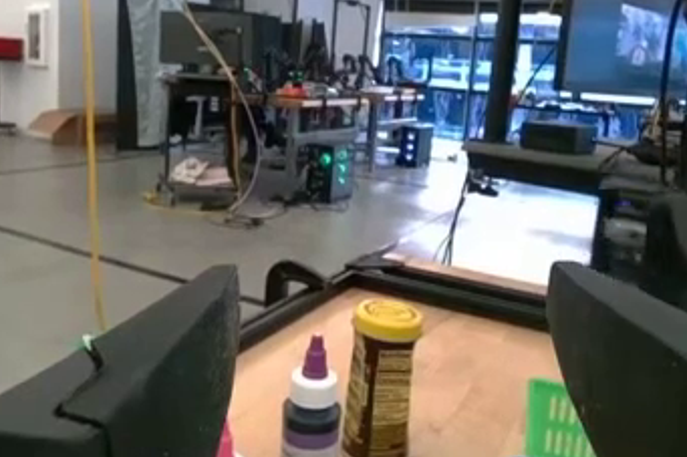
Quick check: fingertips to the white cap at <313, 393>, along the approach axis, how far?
20.7 cm
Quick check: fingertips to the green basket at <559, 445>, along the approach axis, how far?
24.2 cm
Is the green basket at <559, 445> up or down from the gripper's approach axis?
down
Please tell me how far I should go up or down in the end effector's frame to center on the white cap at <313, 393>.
down: 18.9 cm
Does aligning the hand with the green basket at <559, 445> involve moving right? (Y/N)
Y
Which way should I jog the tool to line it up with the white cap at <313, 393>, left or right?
left
